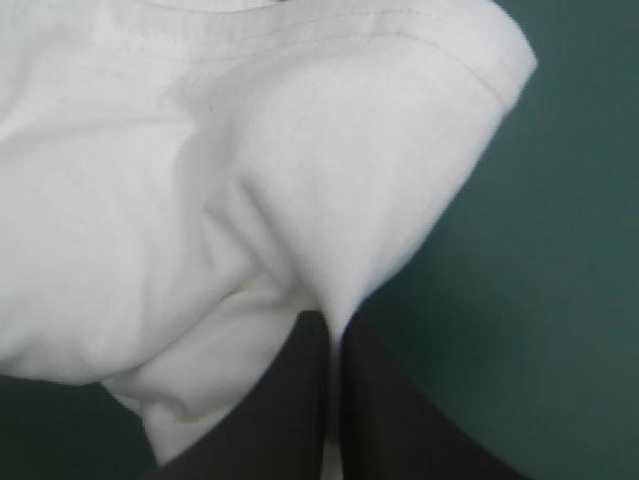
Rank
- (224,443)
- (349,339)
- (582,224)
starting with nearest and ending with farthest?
1. (224,443)
2. (349,339)
3. (582,224)

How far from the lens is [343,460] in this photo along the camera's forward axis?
10.4 centimetres

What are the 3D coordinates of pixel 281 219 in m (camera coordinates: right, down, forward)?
(-0.010, -0.005, 0.136)

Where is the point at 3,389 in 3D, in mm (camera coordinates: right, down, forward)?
(-133, 62, 232)

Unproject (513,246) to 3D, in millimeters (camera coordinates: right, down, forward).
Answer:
(75, 3, 204)

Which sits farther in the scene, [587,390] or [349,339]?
[587,390]

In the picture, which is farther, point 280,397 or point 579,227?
point 579,227

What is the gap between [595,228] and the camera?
20.0 centimetres

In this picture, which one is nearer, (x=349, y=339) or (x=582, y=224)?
(x=349, y=339)

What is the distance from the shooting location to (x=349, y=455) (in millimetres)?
97

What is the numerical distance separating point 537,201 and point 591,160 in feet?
0.082

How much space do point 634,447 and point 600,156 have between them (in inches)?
4.26

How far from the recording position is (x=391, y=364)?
0.095 meters

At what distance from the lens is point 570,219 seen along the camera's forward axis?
20.1 cm

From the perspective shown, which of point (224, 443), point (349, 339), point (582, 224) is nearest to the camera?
point (224, 443)

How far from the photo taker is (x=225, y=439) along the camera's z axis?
0.072 meters

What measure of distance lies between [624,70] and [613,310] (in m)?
0.091

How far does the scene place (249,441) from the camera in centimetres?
7.2

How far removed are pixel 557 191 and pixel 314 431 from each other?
6.42 inches

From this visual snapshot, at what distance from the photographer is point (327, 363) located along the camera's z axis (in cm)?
10.5

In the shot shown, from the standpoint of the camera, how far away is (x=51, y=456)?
230 millimetres

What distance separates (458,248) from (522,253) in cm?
2.4

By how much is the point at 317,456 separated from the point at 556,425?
16.7 cm
